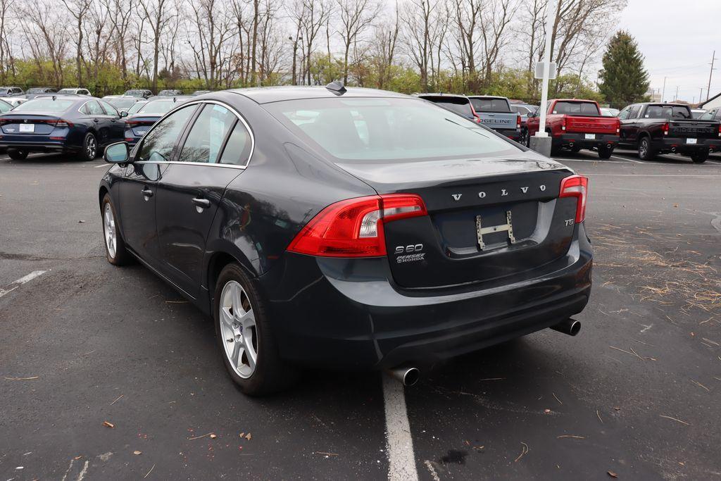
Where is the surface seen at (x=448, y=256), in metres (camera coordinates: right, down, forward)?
(0.39, 0.07, 2.72)

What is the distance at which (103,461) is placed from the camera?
256 cm

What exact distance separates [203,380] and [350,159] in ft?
4.78

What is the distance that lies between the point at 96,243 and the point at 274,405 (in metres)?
4.16

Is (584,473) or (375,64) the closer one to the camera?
(584,473)

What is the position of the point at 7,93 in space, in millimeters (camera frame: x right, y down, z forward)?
(-23957, -9984, 41344)

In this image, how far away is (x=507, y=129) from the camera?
1794 centimetres

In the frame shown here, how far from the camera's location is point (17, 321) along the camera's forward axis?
4152 mm

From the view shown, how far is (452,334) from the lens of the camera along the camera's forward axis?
8.83 feet

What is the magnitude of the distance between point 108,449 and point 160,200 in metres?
1.76

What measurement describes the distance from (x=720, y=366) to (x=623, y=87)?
65091 millimetres

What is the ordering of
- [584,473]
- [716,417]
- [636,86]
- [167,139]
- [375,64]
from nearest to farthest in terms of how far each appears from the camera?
[584,473] → [716,417] → [167,139] → [375,64] → [636,86]

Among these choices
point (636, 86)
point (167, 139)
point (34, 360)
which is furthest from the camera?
point (636, 86)

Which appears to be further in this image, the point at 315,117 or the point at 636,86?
the point at 636,86

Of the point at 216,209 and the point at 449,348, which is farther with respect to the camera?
the point at 216,209

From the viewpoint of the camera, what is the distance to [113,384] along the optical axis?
325 centimetres

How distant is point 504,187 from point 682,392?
59.6 inches

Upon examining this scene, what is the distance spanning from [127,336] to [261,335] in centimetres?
147

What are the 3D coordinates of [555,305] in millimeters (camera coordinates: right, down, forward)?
(974, 324, 3049)

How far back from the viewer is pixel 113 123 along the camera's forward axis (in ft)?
52.9

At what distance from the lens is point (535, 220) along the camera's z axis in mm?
3025

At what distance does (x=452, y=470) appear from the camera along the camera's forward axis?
8.26 ft

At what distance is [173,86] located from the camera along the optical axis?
5375cm
